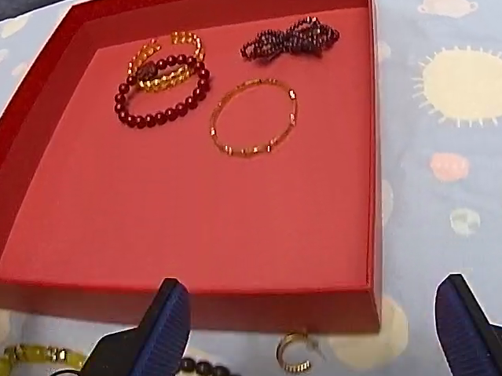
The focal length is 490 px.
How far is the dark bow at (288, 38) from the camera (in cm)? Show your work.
True size ~ 6.6 cm
Edge pixels: (242, 45), (339, 32)
Size in the image = sqrt((339 - 242)**2 + (45 - 32)**2) = 98 px
Depth = focal length * true size / size in the image = 490 * 6.6 / 98 = 33.0 cm
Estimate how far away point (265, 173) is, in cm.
26.4
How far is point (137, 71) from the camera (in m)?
0.322
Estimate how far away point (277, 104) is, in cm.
29.5
